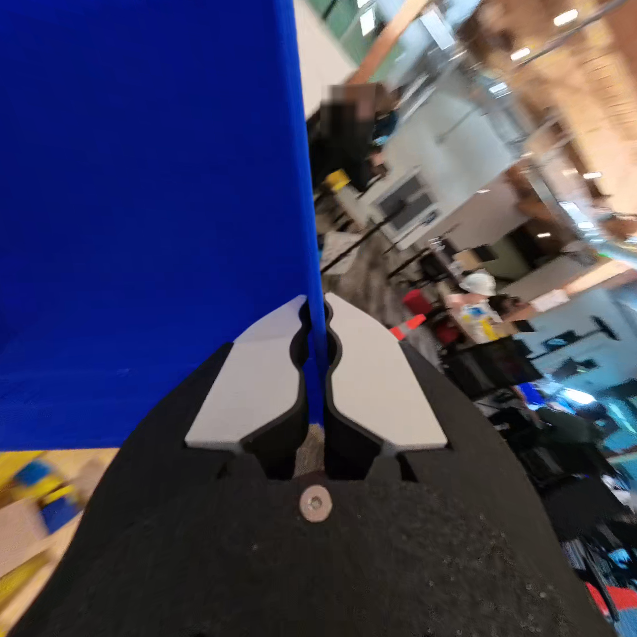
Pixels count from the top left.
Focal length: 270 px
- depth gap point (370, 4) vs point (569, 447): 5.1ft
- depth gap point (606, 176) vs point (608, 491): 8.1ft
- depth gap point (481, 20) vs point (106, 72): 11.6ft
